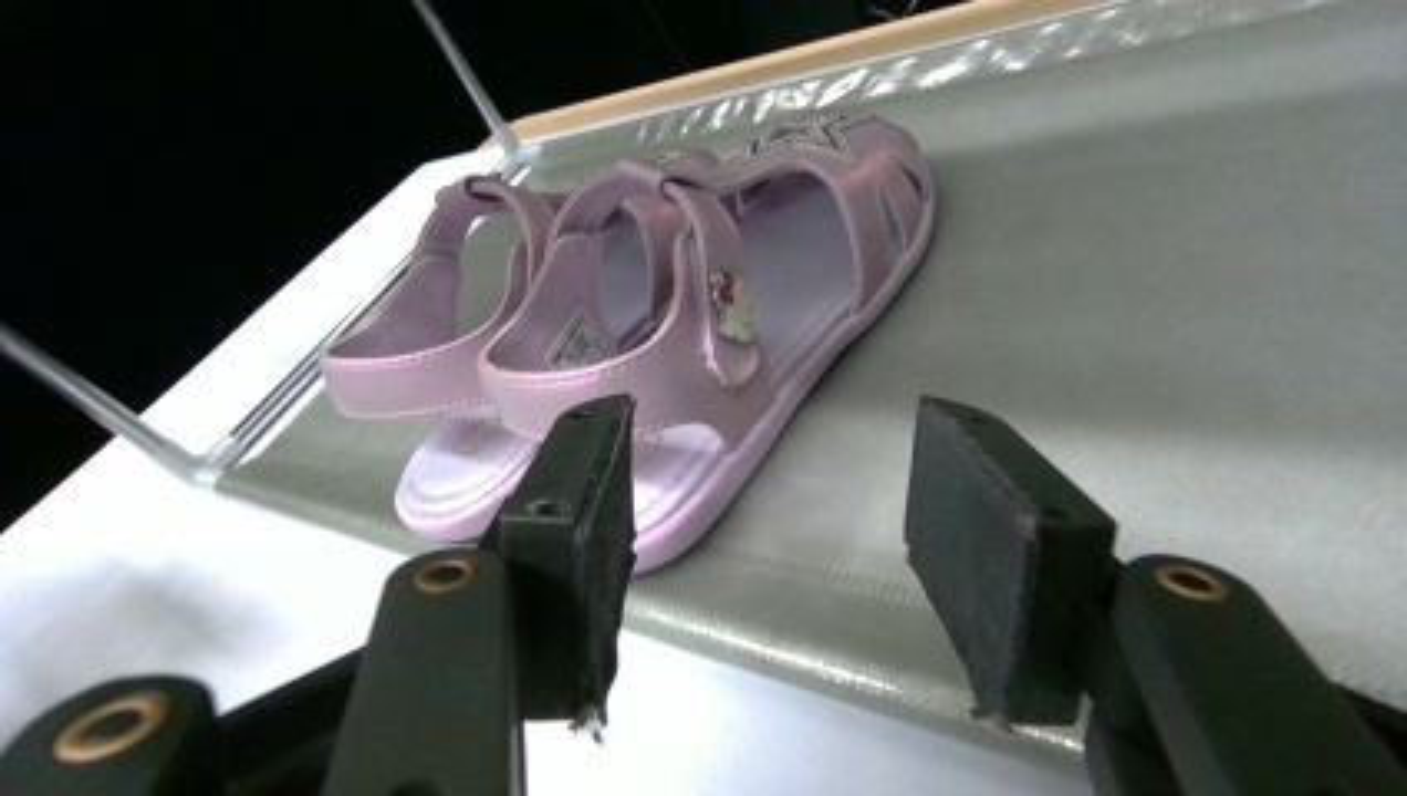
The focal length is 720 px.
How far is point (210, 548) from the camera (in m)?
0.297
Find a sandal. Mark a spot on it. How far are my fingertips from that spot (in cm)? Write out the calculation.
Where the fingertips would meet: pixel (759, 440), depth ≈ 11.2 cm
Sandal: pixel (808, 213), depth ≈ 25.0 cm
Forward = object depth − fingertip depth = 25.0 − 11.2 = 13.8 cm
Right of the fingertips ≈ 2.8 cm
Down from the fingertips ≈ -7.0 cm
Straight-line distance = √(forward² + right² + down²) = √(13.8² + 2.8² + (-7.0)²) = 15.7 cm
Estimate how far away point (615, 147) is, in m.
0.393
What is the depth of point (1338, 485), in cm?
12.4
